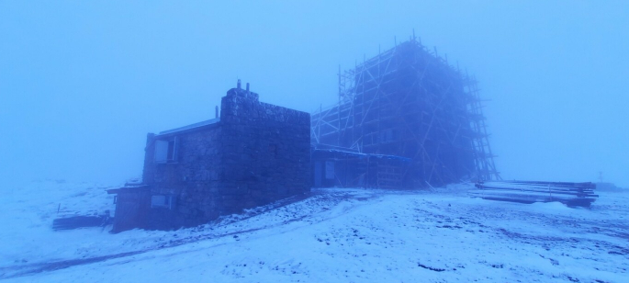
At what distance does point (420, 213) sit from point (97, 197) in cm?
2504

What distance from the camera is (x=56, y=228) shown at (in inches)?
658

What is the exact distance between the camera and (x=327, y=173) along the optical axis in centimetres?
2249

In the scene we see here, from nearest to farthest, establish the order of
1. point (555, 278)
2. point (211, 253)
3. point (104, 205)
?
1. point (555, 278)
2. point (211, 253)
3. point (104, 205)

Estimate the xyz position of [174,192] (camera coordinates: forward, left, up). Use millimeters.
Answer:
(14386, 6848, -2490)

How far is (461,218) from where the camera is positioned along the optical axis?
9229 mm

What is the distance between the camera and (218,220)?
466 inches

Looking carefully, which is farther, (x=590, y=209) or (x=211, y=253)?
(x=590, y=209)

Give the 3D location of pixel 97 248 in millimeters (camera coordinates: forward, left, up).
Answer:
(10615, 7801, -3856)

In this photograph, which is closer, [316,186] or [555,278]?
[555,278]

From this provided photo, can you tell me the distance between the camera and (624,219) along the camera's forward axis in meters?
9.20

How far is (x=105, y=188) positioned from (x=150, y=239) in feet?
63.7

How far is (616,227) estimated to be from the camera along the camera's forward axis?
7.99 m

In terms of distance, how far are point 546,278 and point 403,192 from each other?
14.6 m

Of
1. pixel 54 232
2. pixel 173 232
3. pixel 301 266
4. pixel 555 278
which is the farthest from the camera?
pixel 54 232

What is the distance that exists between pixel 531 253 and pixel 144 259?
9.18 m

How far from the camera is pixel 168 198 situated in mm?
14533

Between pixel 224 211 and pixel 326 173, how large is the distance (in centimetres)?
1131

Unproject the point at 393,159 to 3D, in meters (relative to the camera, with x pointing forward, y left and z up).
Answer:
(24.00, -6.45, -1.46)

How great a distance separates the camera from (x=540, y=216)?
932 cm

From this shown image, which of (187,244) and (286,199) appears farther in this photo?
(286,199)

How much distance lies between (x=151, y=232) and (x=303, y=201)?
22.9ft

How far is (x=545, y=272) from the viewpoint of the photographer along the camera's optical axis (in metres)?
4.89
